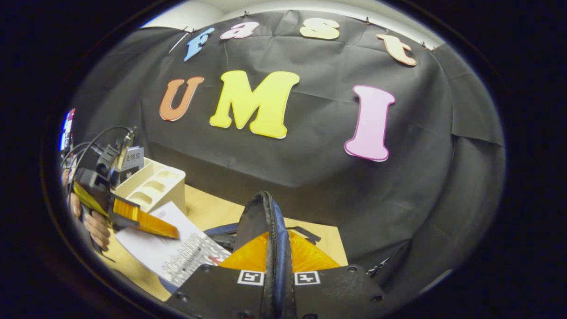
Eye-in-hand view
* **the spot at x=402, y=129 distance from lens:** 41.4 cm.
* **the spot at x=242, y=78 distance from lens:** 55.8 cm.
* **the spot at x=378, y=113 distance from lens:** 42.7 cm.
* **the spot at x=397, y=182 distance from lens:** 45.3 cm.
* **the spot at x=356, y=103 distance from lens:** 45.8 cm.
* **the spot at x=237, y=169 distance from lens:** 58.3 cm.
